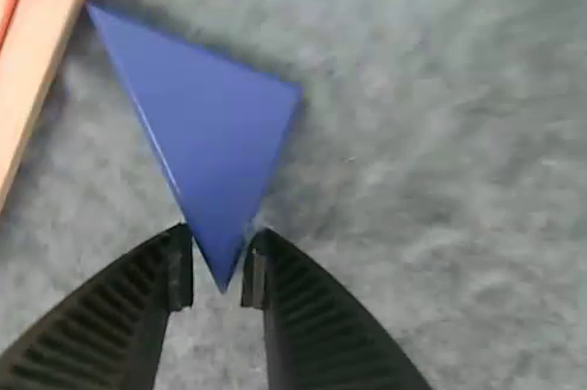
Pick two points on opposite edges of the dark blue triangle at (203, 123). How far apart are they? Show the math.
True span ≈ 3.3 cm
Edges: (153, 147), (292, 82)
Span in pixels = √((292 - 153)² + (147 - 82)²) = 153 px
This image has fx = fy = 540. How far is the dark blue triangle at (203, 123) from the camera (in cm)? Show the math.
Distance = focal length × true span / span in pixels = 540 × 3.3 / 153 = 11.6 cm
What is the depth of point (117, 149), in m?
0.132
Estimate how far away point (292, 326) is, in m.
0.096
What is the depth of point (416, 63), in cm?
12.5
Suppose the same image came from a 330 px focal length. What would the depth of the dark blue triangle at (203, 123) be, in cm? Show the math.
Distance = focal length × true span / span in pixels = 330 × 3.3 / 153 = 7.1 cm
